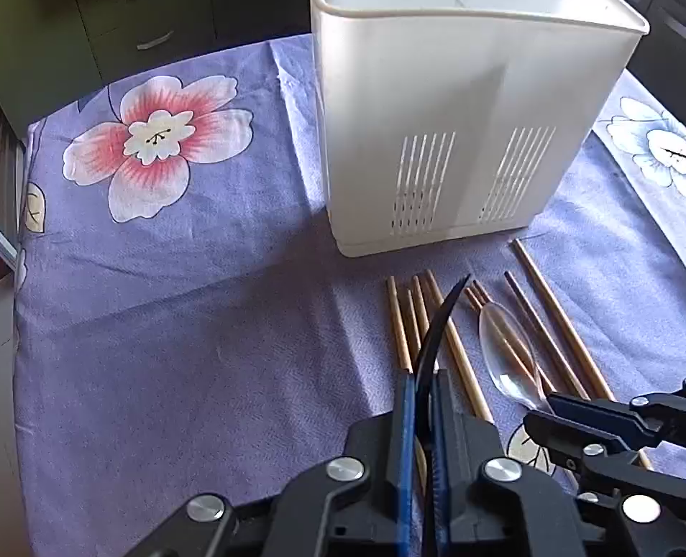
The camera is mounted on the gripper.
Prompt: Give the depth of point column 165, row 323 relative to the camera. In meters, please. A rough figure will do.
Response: About 0.25 m.

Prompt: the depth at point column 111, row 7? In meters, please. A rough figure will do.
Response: About 1.16 m.

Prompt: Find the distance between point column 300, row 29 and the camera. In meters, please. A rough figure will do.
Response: About 1.70 m.

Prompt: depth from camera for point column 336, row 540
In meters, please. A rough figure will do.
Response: About 0.07 m.

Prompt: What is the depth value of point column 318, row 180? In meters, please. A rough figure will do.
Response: About 0.30 m.

